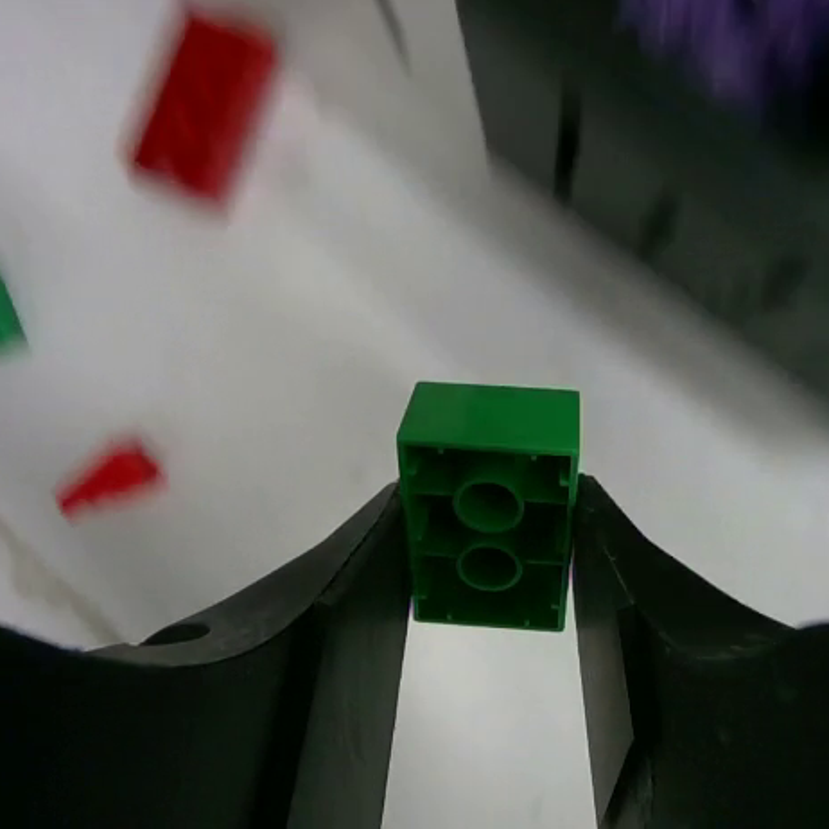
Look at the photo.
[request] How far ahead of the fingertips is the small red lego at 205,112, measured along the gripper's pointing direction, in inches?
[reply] Approximately 6.6 in.
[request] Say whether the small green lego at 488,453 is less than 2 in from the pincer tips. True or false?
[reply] True.
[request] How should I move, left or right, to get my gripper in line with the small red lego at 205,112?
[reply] Left.
